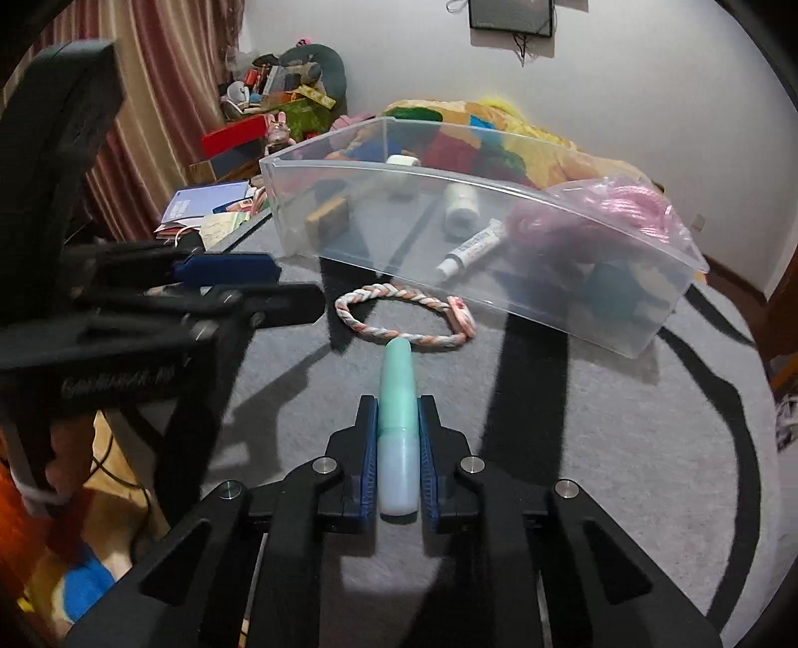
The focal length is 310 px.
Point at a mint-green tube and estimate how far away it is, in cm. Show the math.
Pixel: (397, 399)
Edge pixels: (378, 428), (418, 428)
Size in pixels = 418 - 378 = 40 px
True size ≈ 1.4 cm
Depth = focal length * true size / size in pixels = 310 * 1.4 / 40 = 10.8 cm
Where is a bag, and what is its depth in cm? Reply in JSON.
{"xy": [619, 210], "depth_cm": 10.2}
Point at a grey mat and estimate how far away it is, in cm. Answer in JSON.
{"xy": [599, 449], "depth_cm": 10.6}
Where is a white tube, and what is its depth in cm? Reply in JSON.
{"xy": [469, 252], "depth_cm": 14.9}
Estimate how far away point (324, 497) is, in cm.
6.9
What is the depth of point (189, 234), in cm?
58.6
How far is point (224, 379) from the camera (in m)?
0.142
